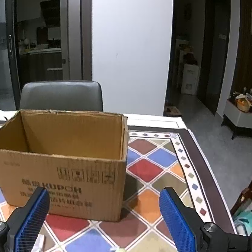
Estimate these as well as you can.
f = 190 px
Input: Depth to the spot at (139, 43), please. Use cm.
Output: 128.5cm.
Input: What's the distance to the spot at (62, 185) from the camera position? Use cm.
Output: 25.7cm.
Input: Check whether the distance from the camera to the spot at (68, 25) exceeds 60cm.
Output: Yes.
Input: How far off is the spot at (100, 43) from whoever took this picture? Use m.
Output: 1.283m.
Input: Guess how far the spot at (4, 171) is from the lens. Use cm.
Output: 25.0cm.
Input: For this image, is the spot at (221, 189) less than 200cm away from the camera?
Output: Yes.
